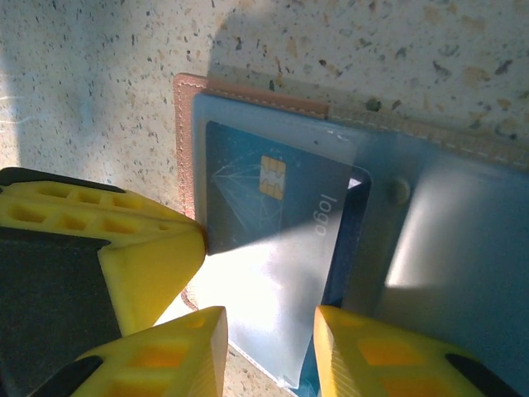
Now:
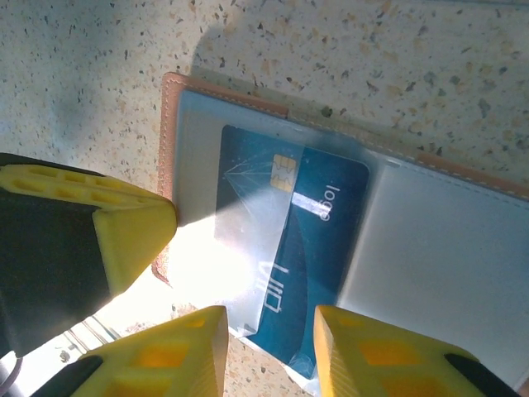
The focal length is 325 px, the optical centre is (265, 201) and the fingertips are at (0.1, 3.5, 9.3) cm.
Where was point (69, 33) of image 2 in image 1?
[76, 18]
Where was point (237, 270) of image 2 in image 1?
[259, 296]
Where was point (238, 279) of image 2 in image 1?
[260, 307]
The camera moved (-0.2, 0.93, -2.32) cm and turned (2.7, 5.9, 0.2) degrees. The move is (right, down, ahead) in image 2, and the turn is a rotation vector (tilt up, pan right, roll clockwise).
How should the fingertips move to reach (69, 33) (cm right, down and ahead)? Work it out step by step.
Match in image 1: (76, 18)
Lens distortion: small
Corrected for the turn = (76, 18) rotated by (-2.7, -5.9, -0.2) degrees = (33, 27)
Parallax in x = 33 - 69 = -36 px
Pixels from centre = 33 - 265 = -232 px
Depth = (focal length * move right - pixels from centre * move ahead) / parallax = (325 * (-0.2) - (-232) * (-2.32)) / (-36) = (-65 - 538.24) / (-36) = -603.24 / (-36) = 16.8 cm
Right of the camera ~ -10.3 cm
Down from the camera ~ -8.8 cm
From the fingertips = (right, down, depth) - fingertips = (-10.3, -8.8, 16.8) - (0.1, 3.5, 9.3) = (-10.4, -12.3, 7.5) cm
Between the fingers? no
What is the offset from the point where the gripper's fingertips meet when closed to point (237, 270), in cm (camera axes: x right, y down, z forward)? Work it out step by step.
Match in image 1: (259, 296)
Lens distortion: small
Corrected for the turn = (259, 296) rotated by (-2.7, -5.9, -0.2) degrees = (225, 314)
Parallax in y = 314 - 270 = 44 px
Pixels from centre = 314 - 201 = 113 px
Depth = (focal length * move down - pixels from centre * move ahead) / parallax = (325 * 0.93 - 113 * (-2.32)) / 44 = (302.25 - (-262.16)) / 44 = 564.41 / 44 = 12.8 cm
Right of the camera = (x - centre x) * depth / focal length = (237 - 265) * 12.8 / 325 = -1.1 cm
Down from the camera = (y - centre y) * depth / focal length = (270 - 201) * 12.8 / 325 = 2.7 cm
From the fingertips = (right, down, depth) - fingertips = (-1.1, 2.7, 12.8) - (0.1, 3.5, 9.3) = (-1.2, -0.8, 3.5) cm
Between the fingers? no
